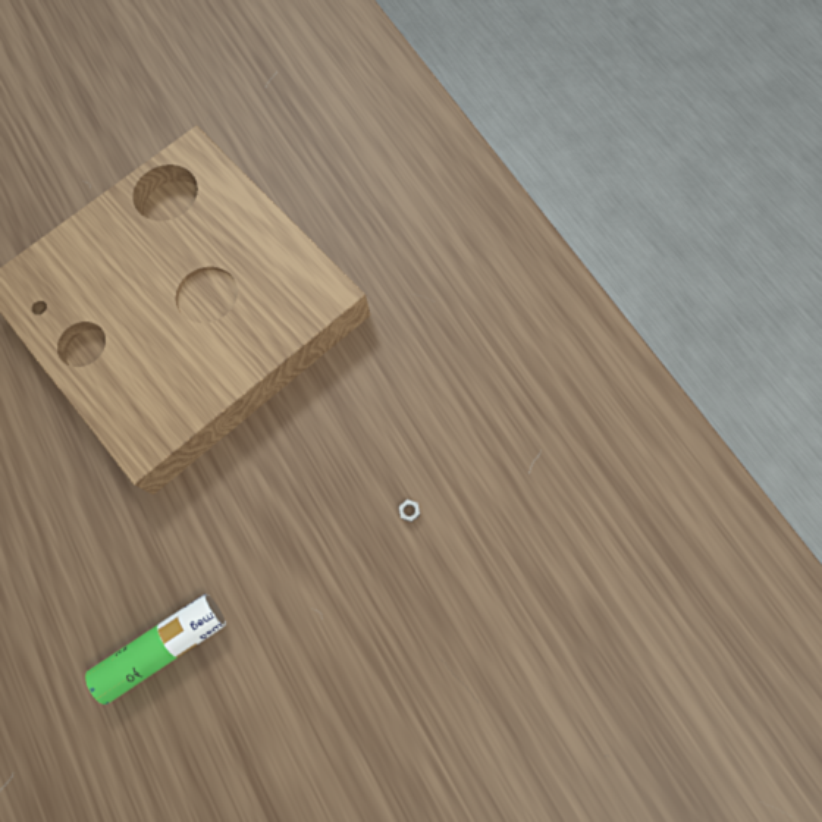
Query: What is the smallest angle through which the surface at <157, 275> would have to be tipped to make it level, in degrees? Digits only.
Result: 0
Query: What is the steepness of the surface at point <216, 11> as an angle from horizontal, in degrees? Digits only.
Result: 0
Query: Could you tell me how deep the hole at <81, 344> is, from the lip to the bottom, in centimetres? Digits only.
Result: 1.0
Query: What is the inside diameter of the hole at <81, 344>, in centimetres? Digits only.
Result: 2.7
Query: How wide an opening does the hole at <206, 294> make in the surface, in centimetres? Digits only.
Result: 3.4
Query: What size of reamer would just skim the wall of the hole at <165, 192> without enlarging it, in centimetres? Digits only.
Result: 3.8
